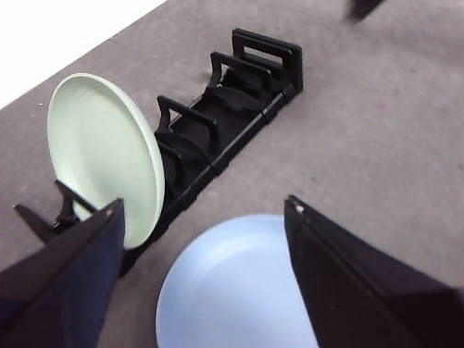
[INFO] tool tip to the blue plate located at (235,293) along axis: 0.227 m
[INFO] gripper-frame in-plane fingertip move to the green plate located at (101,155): left by 0.120 m; down by 0.130 m
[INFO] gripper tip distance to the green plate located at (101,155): 0.374 m
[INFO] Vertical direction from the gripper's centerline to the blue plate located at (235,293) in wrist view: down
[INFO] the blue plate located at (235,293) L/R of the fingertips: right
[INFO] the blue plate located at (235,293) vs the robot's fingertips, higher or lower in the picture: lower
